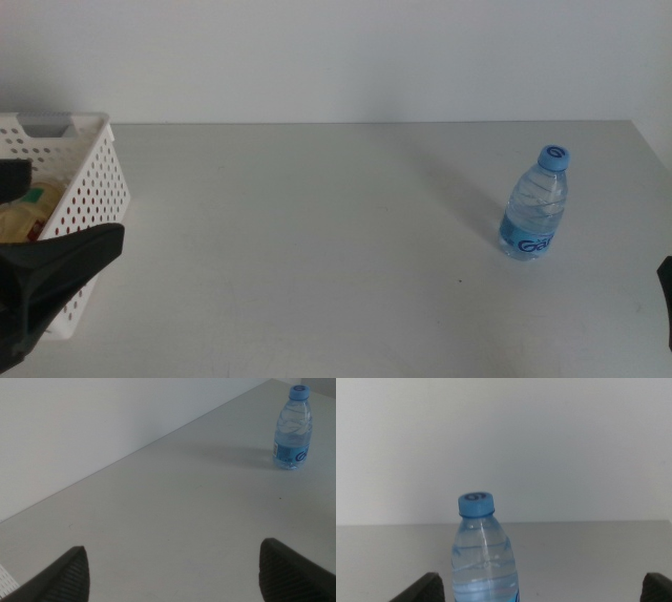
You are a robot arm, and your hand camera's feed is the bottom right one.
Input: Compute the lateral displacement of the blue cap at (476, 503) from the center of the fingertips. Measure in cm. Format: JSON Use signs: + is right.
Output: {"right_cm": -5.2}
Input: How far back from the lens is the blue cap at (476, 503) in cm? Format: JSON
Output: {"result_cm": 30.1}
